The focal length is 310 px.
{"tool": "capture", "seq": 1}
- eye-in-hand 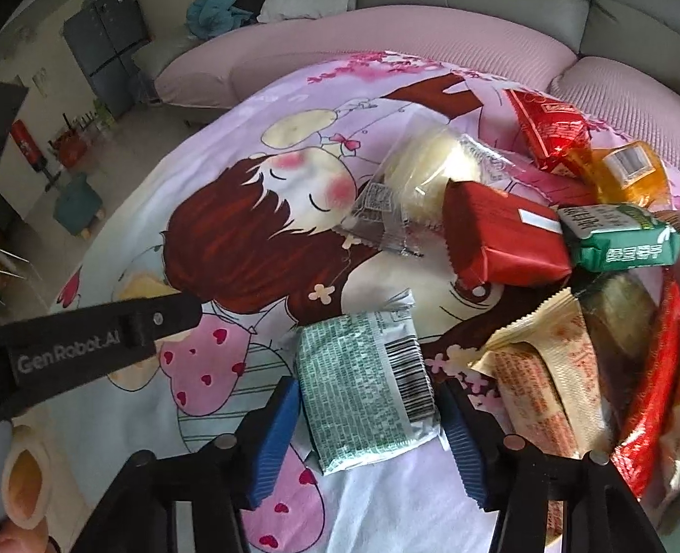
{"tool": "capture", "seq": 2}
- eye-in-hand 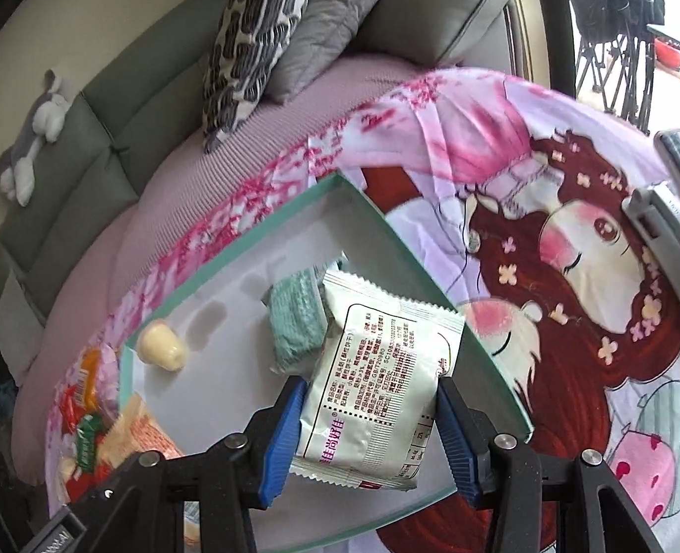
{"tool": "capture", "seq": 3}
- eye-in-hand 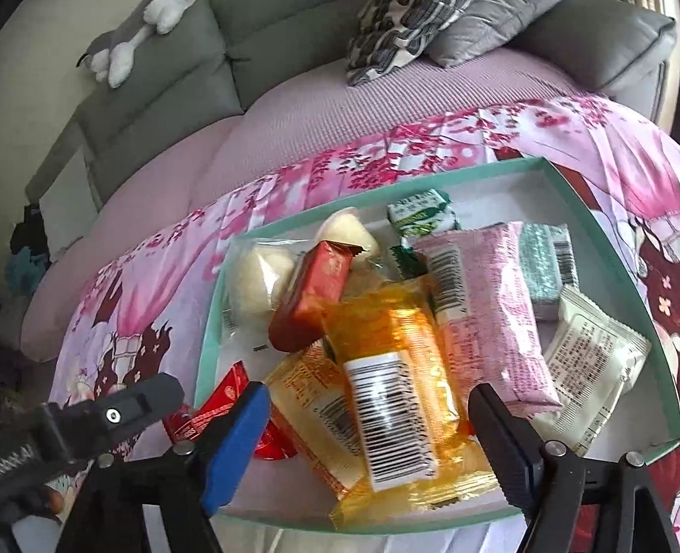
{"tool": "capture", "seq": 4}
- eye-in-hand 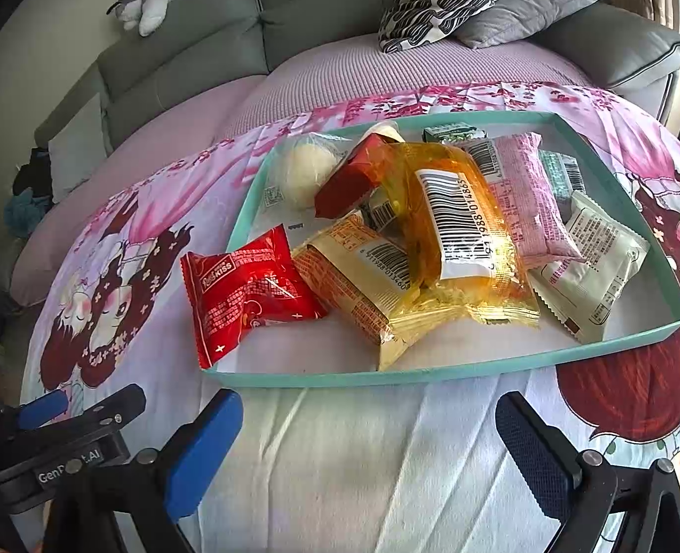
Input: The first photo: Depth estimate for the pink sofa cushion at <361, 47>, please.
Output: 44.7 cm
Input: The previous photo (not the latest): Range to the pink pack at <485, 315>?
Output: 12.2 cm
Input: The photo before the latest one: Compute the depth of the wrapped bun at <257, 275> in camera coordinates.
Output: 20.7 cm
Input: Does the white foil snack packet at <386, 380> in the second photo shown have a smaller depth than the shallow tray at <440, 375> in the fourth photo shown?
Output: yep
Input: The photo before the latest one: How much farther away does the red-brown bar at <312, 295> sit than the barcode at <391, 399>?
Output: 6.4 cm
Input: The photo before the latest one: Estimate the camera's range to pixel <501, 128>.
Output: 28.3 cm
